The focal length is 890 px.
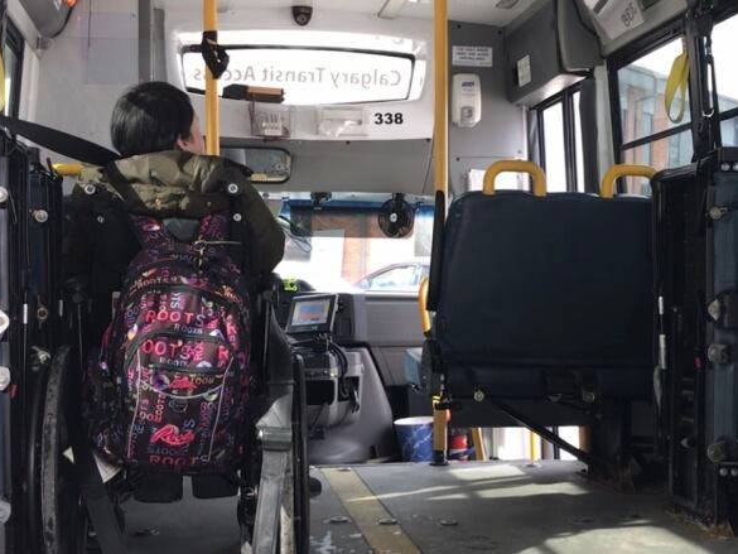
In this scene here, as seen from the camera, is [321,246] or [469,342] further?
[321,246]

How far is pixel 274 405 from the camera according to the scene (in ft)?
7.47

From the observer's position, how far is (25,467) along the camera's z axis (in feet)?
6.93

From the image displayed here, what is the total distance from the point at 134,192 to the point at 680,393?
6.96ft

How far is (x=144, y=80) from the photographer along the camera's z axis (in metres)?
4.97

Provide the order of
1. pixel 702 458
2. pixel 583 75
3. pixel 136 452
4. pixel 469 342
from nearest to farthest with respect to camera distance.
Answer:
pixel 136 452 → pixel 702 458 → pixel 469 342 → pixel 583 75

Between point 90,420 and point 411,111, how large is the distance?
3603 mm

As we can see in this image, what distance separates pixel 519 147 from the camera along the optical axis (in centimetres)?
594

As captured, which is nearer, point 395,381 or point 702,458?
point 702,458

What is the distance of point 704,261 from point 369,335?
3.26 metres

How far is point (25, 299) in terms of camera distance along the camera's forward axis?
2107 millimetres

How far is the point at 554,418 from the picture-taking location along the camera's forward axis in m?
4.11

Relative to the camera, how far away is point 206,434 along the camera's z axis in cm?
216

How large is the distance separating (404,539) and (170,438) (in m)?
1.19

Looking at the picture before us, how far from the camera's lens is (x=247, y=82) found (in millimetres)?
5217

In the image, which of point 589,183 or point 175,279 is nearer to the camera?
point 175,279

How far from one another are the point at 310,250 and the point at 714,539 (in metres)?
3.48

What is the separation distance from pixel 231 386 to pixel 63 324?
2.10 feet

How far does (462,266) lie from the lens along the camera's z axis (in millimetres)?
3613

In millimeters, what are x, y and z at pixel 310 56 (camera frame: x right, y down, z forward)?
(-347, -1317, 5304)

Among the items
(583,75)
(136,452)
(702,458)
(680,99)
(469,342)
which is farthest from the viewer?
(583,75)

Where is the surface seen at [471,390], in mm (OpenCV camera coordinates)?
(422, 470, 3701)

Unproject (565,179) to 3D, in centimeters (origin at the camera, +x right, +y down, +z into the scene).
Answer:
(124, -61, 568)
